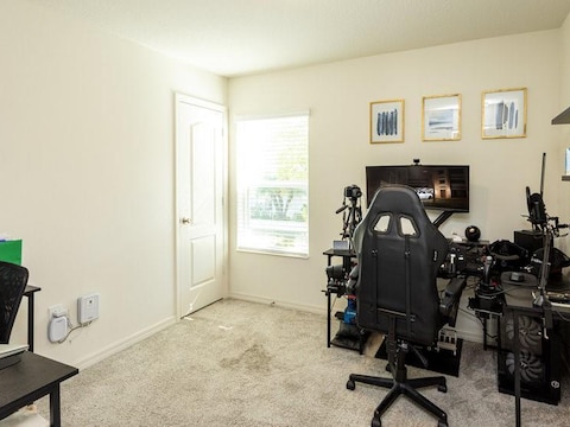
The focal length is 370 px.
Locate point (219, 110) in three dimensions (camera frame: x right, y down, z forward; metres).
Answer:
(-0.73, -1.15, 4.27)

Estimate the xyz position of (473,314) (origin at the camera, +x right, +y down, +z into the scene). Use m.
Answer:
(1.65, 0.89, 3.18)

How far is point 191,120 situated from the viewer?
3.92 meters

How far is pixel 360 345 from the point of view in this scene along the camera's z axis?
3018 millimetres

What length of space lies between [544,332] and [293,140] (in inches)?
111

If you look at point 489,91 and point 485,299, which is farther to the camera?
point 489,91

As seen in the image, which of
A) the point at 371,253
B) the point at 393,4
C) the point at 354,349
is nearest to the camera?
the point at 371,253

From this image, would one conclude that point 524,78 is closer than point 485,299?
No

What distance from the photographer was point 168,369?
285 cm

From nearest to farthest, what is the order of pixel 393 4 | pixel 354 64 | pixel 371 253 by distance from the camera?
pixel 371 253
pixel 393 4
pixel 354 64

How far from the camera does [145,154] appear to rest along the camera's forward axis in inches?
136

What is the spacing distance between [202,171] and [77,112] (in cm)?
139

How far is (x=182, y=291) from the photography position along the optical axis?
153 inches

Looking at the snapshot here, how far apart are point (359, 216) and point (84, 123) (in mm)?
2331

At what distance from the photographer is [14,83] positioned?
252cm

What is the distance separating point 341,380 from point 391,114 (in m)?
2.35

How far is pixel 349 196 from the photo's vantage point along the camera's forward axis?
3078mm

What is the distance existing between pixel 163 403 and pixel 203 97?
9.63ft

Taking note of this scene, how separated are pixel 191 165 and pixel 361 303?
2.48 meters

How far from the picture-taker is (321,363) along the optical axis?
9.39ft

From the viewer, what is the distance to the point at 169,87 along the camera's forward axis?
364cm

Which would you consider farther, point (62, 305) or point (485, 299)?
point (62, 305)

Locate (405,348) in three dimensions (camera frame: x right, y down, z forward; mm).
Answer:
(728, 811, 2211)
